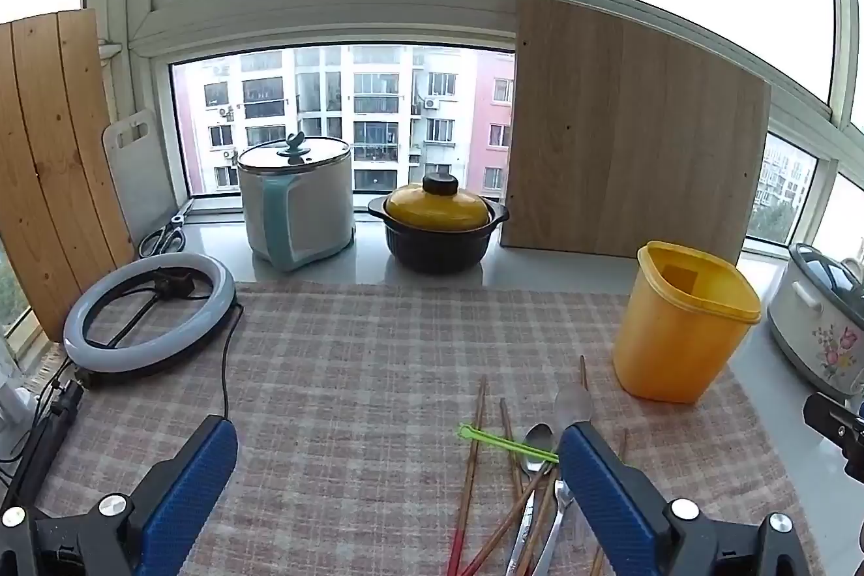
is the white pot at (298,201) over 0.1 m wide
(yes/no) yes
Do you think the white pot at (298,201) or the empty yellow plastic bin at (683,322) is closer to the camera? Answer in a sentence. Measured from the camera, the closer of the white pot at (298,201) and the empty yellow plastic bin at (683,322) is the empty yellow plastic bin.
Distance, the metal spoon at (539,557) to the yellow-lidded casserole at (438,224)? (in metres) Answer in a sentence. As the crow flies, the metal spoon at (539,557) to the yellow-lidded casserole at (438,224) is 0.405 m.
